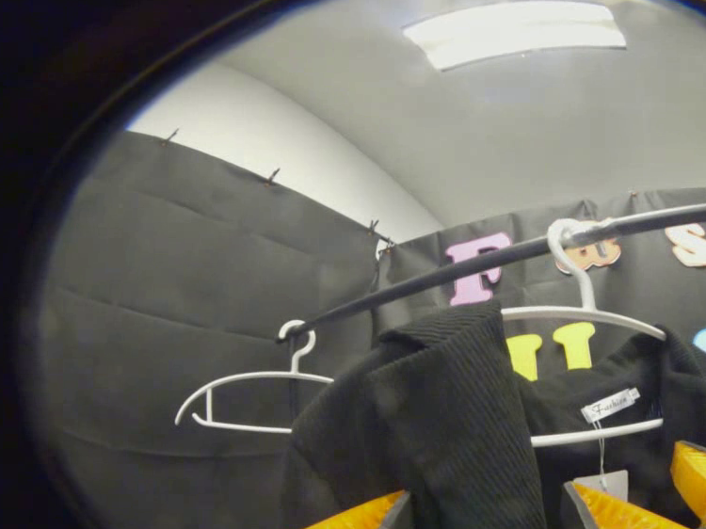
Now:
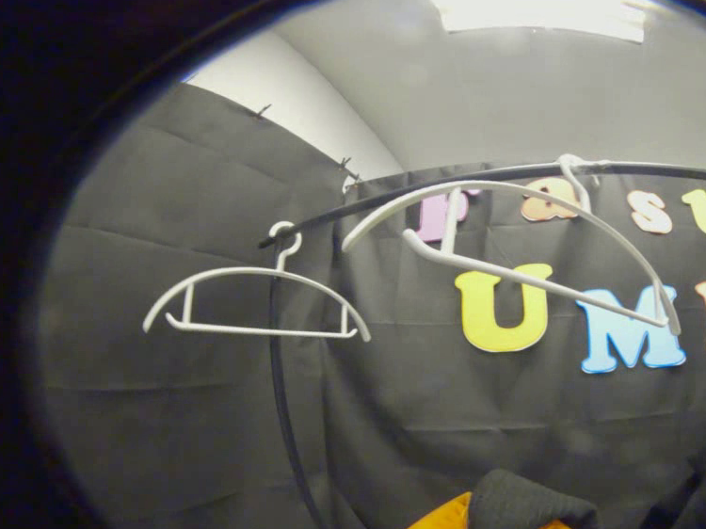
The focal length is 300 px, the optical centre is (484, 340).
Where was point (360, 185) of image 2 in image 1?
[392, 250]
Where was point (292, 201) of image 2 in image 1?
[322, 274]
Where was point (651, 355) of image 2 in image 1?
out of view
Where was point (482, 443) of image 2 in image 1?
hidden
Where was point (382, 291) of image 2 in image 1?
hidden
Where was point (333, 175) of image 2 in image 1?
[363, 241]
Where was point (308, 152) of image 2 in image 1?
[331, 217]
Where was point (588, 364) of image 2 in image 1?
hidden
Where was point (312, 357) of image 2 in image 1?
hidden
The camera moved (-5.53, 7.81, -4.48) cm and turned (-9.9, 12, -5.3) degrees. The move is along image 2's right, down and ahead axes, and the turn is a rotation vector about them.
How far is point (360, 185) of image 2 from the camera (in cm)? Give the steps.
Match in image 1: (392, 250)
Lens distortion: too large to triangulate
Depth by eye ≈ 117.6 cm
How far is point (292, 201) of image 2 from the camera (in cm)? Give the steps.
Match in image 1: (322, 274)
Lens distortion: too large to triangulate
Depth by eye ≈ 84.4 cm
